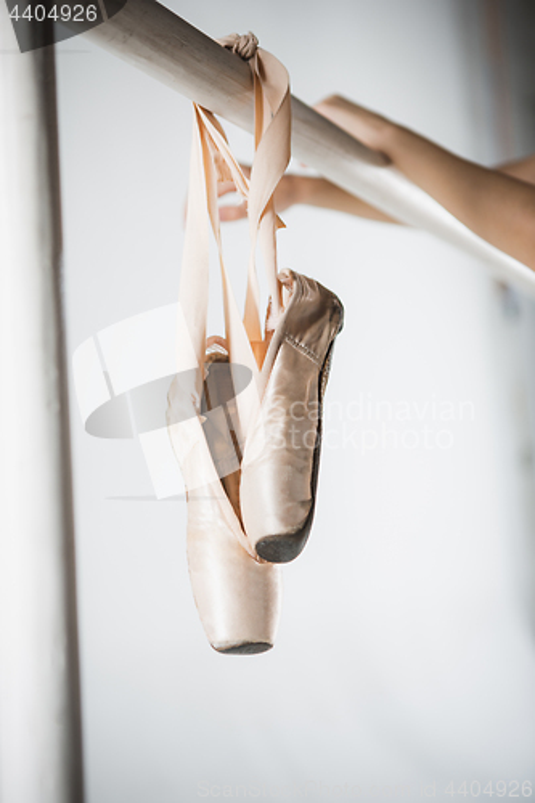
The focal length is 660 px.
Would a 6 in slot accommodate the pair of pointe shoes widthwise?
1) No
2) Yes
2)
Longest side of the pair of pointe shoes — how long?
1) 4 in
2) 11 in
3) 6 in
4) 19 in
2)
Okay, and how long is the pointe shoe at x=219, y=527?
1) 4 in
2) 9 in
2)
